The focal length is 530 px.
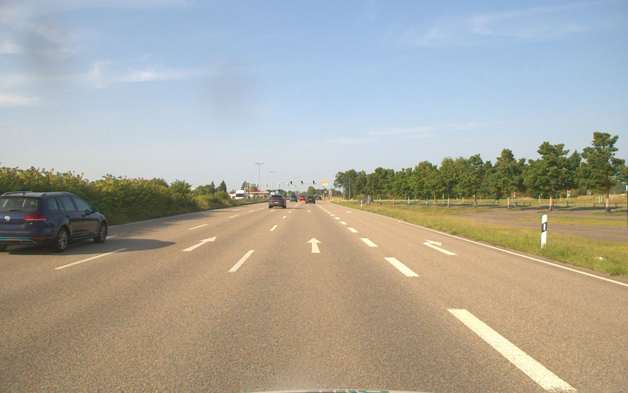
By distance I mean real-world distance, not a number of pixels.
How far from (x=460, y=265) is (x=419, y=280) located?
2.74m

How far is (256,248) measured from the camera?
15076 millimetres

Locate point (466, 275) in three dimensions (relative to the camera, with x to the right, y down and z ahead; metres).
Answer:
(2.91, 1.54, 10.43)

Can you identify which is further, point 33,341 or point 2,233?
point 2,233

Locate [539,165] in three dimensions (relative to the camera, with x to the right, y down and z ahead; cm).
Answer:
(2714, -326, 6493)

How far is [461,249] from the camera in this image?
15498 millimetres

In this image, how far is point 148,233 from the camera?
20.2 metres

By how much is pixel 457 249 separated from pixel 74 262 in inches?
403

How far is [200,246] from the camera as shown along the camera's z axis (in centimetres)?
1548

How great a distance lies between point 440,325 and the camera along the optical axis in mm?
6483

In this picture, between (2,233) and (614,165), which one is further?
(614,165)

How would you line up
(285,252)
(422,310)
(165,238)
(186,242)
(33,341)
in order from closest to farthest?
(33,341)
(422,310)
(285,252)
(186,242)
(165,238)

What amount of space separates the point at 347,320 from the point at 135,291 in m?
3.75

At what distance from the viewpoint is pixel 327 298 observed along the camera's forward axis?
7.93m

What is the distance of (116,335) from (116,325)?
1.53 ft

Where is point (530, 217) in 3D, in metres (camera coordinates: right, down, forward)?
(22.45, 2.45, 56.17)

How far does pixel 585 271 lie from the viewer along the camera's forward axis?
1114 cm

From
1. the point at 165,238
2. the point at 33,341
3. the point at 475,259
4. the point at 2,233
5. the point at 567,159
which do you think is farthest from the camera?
the point at 567,159

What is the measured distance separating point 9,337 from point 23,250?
6.70 meters

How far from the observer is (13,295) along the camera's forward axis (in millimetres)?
7961

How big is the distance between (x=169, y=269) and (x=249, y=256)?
266 cm

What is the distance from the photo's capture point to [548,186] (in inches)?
2533

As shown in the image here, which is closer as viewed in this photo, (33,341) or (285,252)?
(33,341)
